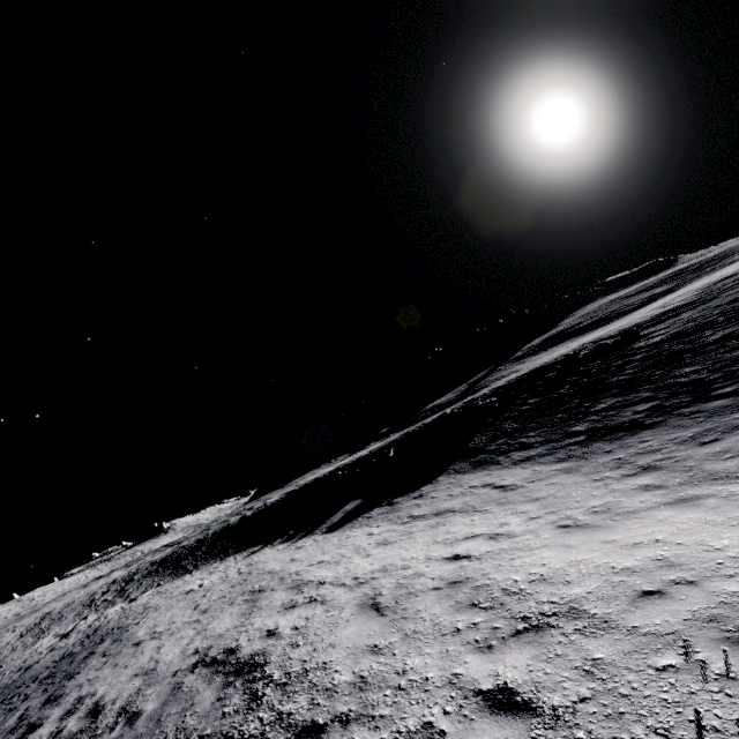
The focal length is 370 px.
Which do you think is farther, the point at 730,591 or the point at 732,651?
the point at 730,591

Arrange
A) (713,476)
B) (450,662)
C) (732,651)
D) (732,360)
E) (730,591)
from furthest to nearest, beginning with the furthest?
(732,360), (713,476), (450,662), (730,591), (732,651)

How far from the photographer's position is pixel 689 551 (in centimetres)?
467

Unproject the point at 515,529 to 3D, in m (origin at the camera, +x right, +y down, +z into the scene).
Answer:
(3.13, 3.42, 7.91)

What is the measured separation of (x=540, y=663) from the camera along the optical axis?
151 inches

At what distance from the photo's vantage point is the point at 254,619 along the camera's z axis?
8969 mm

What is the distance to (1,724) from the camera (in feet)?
33.4

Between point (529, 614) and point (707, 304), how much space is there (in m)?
21.9

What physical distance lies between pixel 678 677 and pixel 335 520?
52.0 ft

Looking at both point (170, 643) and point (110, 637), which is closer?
point (170, 643)

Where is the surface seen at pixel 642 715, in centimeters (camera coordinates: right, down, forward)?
(212, 268, 287)

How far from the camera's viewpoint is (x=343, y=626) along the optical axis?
665 cm

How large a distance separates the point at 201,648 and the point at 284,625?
8.10 ft

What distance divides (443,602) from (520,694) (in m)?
2.52

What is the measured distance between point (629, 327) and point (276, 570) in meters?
24.6

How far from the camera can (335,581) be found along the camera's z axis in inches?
363

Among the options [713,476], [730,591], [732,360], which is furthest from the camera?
[732,360]

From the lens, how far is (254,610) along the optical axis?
966cm

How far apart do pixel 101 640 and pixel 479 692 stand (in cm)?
1728

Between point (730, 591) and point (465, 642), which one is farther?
point (465, 642)

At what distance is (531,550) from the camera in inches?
259

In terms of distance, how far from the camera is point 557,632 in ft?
13.7

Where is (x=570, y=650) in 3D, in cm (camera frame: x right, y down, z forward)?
(208, 291, 382)
